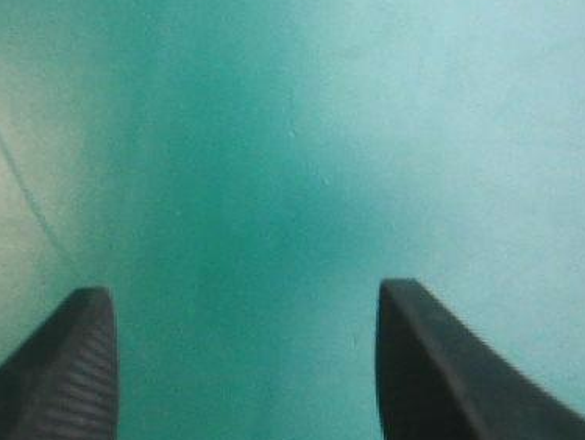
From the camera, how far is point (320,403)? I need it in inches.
9

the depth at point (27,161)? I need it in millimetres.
204

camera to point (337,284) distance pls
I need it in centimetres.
21

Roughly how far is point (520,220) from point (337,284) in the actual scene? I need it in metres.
0.05

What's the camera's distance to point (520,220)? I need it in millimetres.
209

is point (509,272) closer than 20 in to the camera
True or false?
true

